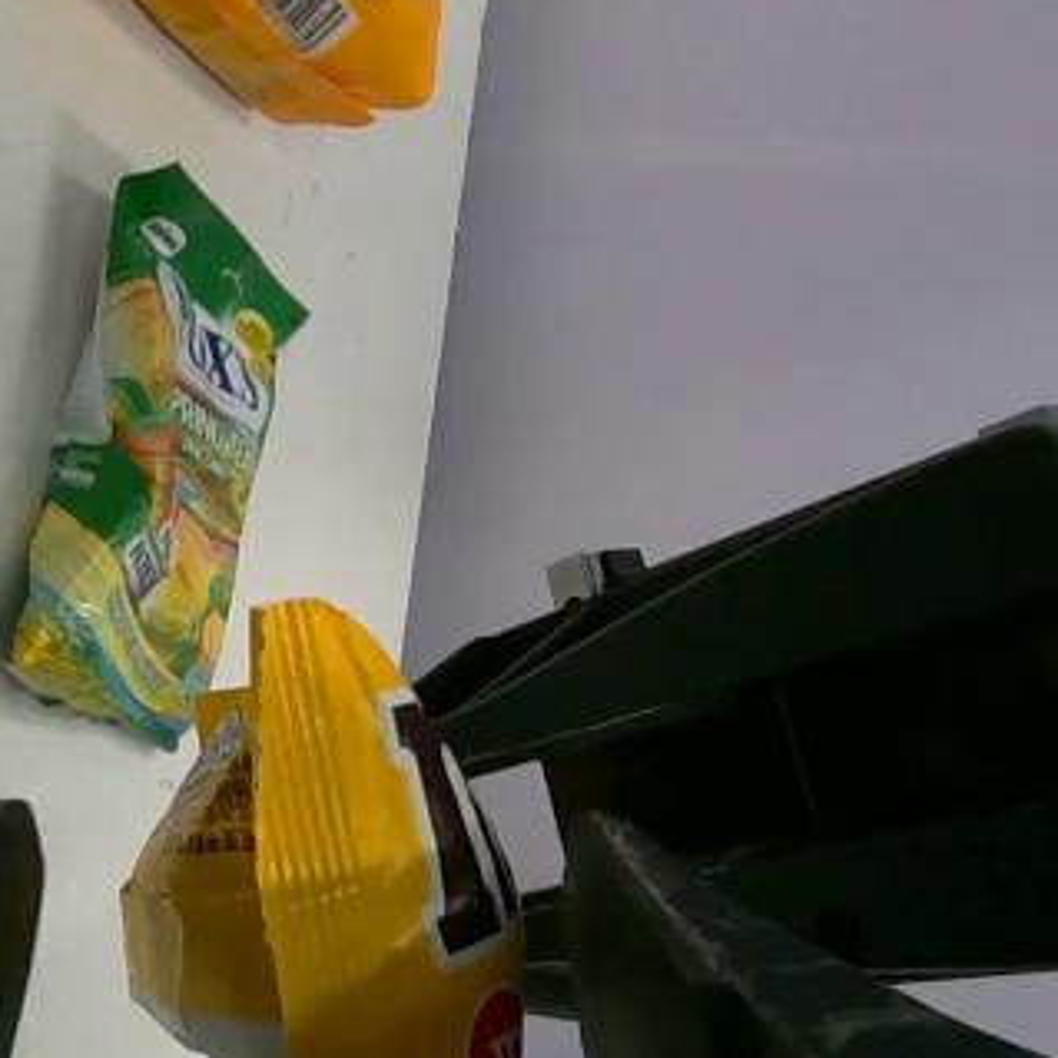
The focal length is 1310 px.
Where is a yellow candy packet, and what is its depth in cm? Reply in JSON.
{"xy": [320, 893], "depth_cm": 11.7}
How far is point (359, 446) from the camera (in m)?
0.611
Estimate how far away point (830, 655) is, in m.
0.163
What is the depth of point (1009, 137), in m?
0.617
